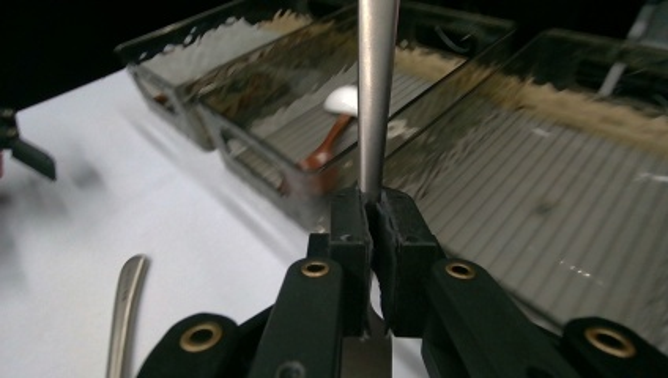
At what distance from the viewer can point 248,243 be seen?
0.872ft

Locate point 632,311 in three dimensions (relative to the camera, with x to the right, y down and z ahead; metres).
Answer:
(0.175, 0.071, 0.199)

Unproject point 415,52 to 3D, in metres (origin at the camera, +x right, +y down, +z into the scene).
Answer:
(0.097, -0.163, 0.408)

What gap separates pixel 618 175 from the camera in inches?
10.66

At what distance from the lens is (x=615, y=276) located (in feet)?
0.704

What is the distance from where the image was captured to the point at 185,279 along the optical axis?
250 millimetres

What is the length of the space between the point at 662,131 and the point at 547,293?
187 millimetres

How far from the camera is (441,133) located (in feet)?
0.790

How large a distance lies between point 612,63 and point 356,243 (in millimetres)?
330

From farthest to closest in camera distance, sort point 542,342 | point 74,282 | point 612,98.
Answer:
point 612,98 → point 74,282 → point 542,342

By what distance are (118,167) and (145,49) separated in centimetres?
15.2

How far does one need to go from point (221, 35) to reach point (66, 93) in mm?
250

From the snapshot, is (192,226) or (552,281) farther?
(192,226)

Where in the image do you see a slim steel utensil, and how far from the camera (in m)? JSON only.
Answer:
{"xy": [377, 95], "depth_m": 0.080}

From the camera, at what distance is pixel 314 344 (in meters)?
0.049

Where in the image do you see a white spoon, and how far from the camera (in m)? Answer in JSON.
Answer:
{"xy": [342, 98], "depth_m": 0.367}

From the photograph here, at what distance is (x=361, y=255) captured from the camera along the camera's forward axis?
0.073 metres

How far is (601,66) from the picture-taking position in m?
0.290

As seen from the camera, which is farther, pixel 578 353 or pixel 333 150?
pixel 333 150
